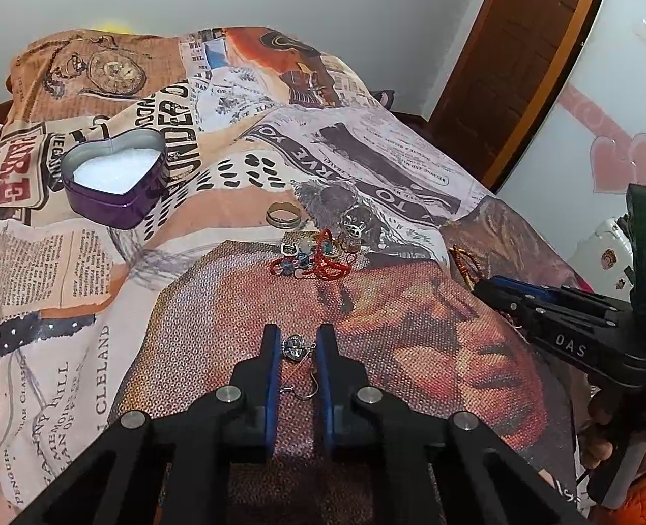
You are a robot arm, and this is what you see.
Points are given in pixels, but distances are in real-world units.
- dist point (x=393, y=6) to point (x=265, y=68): 135.5 centimeters.
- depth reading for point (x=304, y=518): 7.6 centimeters.
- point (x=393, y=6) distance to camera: 127.8 centimeters.
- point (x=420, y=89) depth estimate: 190.0 centimeters.
